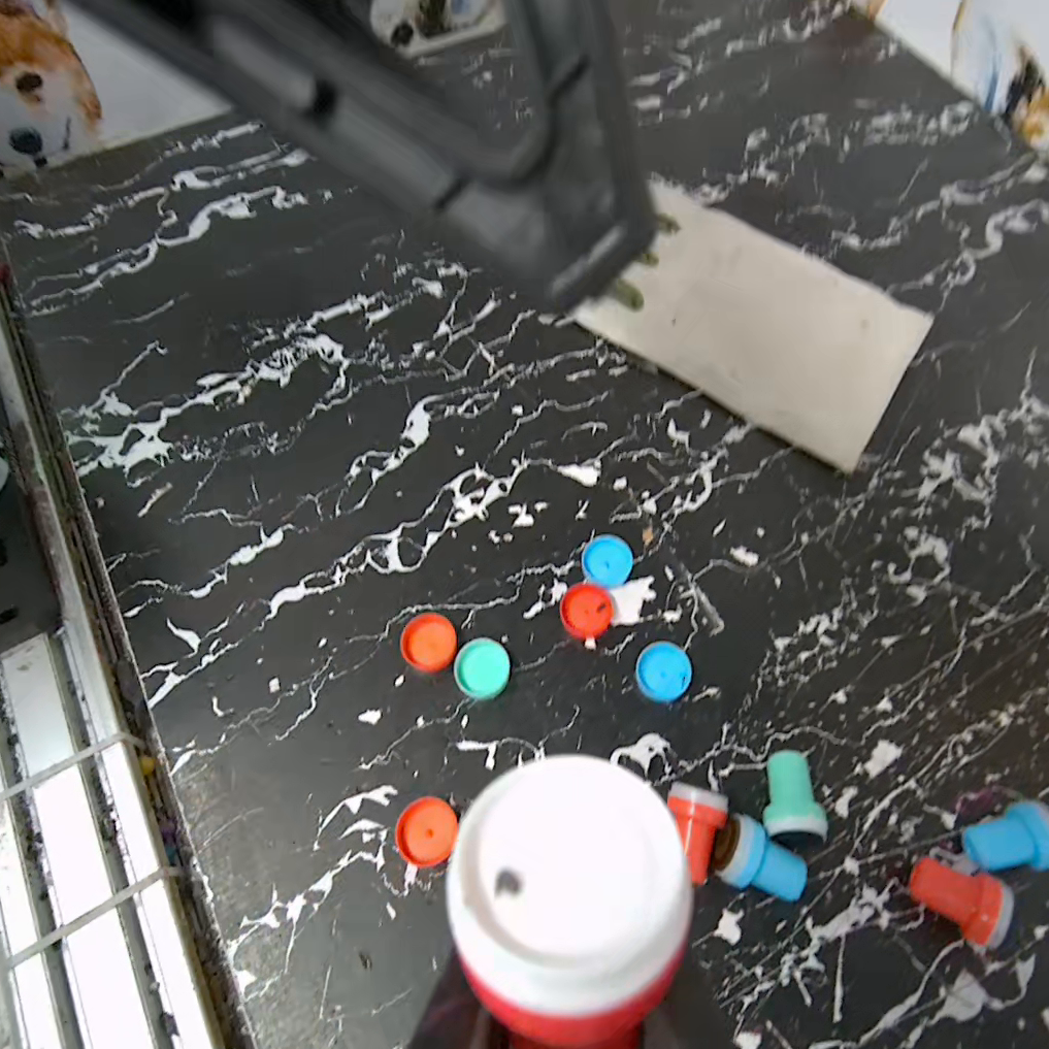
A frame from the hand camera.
Pick the nearer of the red cap at (585, 604) and the white cap at (523, 910).
white cap

From this photo, how wide is the white cap at (523, 910) in m? Just the number.
0.024

